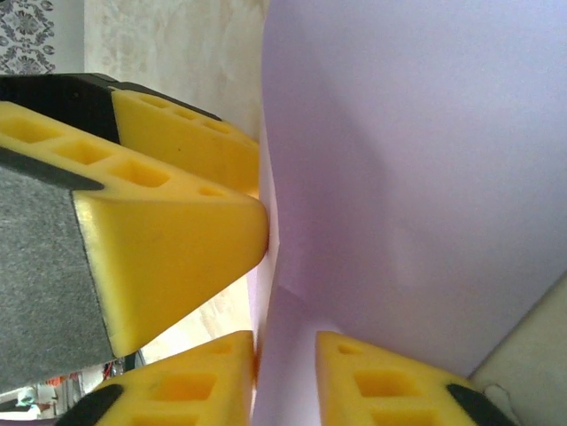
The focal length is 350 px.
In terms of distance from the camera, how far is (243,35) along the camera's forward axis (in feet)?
0.448

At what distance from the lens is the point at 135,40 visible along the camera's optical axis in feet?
0.887

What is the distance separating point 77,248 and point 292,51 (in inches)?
3.45

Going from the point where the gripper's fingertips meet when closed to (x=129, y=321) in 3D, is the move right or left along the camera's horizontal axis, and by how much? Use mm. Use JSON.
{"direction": "left", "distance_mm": 30}

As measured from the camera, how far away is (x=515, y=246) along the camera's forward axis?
63mm

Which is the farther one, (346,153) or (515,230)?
(346,153)

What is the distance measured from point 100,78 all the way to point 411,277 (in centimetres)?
12.4

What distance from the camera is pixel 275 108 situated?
12.1 cm

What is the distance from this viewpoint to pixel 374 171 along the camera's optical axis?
8.8 cm

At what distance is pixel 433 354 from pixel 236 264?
49mm

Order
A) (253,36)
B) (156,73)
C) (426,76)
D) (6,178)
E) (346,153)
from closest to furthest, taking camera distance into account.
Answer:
(6,178)
(426,76)
(346,153)
(253,36)
(156,73)

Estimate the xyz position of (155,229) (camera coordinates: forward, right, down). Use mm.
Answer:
(63, -23, 2)

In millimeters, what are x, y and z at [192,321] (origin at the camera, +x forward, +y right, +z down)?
(200, -52, 60)

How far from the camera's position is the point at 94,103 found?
115 mm

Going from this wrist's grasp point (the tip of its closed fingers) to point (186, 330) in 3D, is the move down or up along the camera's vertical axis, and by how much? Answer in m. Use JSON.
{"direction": "down", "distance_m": 0.033}

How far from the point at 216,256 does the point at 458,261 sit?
5.1 centimetres

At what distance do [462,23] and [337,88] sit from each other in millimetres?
35

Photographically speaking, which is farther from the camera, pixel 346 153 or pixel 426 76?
pixel 346 153

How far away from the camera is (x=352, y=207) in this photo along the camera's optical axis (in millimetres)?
95

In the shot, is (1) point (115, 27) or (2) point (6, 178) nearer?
(2) point (6, 178)

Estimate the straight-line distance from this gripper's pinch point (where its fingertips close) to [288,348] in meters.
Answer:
0.021

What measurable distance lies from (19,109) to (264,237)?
0.204 ft

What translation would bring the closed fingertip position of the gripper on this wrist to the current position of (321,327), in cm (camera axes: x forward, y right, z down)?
(1.5, 1.1, -0.1)

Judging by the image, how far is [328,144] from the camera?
10.1cm

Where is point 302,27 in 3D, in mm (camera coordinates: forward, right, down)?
(107, 6, -58)

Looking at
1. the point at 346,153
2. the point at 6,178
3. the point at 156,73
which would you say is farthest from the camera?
the point at 156,73

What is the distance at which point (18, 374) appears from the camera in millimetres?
70
